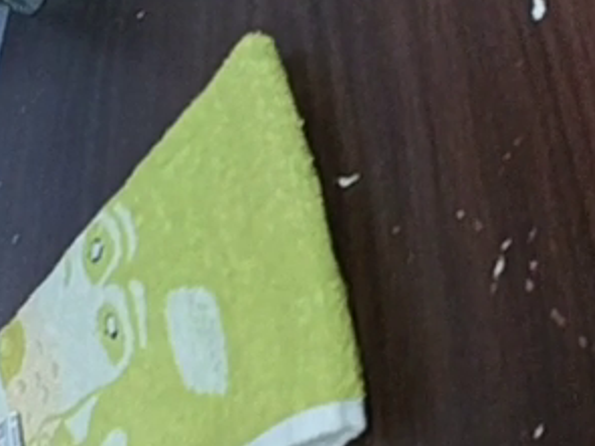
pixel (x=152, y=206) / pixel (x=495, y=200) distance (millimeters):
132
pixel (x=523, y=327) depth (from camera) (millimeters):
132
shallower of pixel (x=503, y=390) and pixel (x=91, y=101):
pixel (x=503, y=390)
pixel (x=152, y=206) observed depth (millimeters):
237
